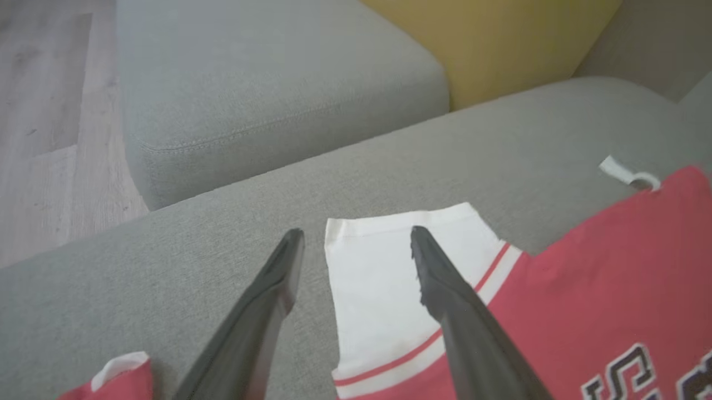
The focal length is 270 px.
- What is the true 3D distance from the surface at (x=596, y=178) to the surface at (x=537, y=201)?
- about 3.5 in
- Estimate the camera's range to the surface at (x=537, y=201).
- about 10.0 in
- Measure how much further back the surface at (x=596, y=178) is relative to the surface at (x=274, y=321).
- about 8.0 in
- Looking at this photo, what's the depth of the surface at (x=104, y=59)?
- about 43.2 in
- Give me the depth of the surface at (x=70, y=320).
- about 7.2 in
- Which object, the surface at (x=77, y=254) or the surface at (x=608, y=375), has more distance to the camera?
- the surface at (x=77, y=254)
- Distance between the surface at (x=608, y=375) and the surface at (x=274, y=321) please
- about 8.8 in
